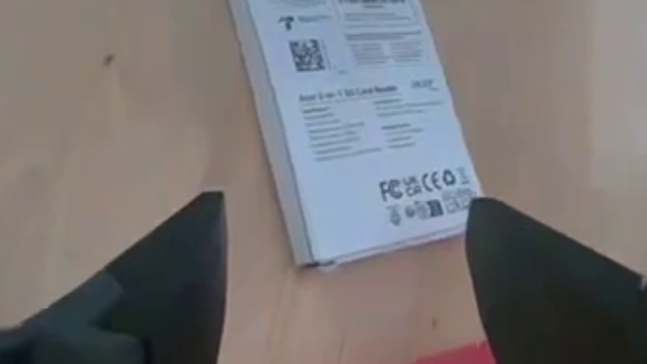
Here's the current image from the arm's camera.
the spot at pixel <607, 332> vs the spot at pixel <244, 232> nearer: The spot at pixel <607, 332>
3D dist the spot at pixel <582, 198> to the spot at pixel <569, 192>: 0.9 centimeters
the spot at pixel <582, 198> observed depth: 31.2 centimeters
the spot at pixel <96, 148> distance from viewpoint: 19.7 centimeters
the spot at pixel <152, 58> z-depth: 21.5 centimeters
